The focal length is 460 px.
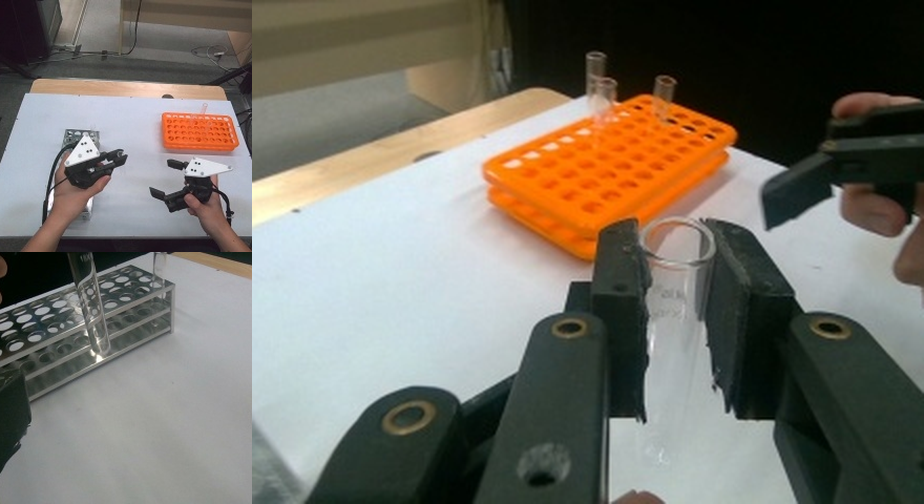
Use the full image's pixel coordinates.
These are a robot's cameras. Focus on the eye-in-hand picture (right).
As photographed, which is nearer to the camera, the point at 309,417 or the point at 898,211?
the point at 898,211

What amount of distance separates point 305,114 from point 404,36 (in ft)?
2.34

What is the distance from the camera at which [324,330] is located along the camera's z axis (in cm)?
30.4

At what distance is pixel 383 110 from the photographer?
2065 mm

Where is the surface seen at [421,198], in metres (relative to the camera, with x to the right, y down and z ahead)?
(-0.148, -0.048, 0.420)

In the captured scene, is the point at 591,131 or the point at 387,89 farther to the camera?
the point at 387,89

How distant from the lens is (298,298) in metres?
0.32

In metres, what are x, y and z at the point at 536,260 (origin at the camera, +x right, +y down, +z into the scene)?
(-0.040, 0.008, 0.365)

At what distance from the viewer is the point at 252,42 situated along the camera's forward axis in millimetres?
1300

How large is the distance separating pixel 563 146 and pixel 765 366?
355 mm

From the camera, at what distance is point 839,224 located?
0.42 metres

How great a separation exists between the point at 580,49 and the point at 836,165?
130.1 cm

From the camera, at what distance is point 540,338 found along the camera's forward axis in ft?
0.24

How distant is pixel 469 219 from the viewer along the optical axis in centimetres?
40.1

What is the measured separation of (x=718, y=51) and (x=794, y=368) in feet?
3.80

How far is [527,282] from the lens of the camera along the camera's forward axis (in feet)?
1.14

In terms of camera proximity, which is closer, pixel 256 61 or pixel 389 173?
pixel 389 173
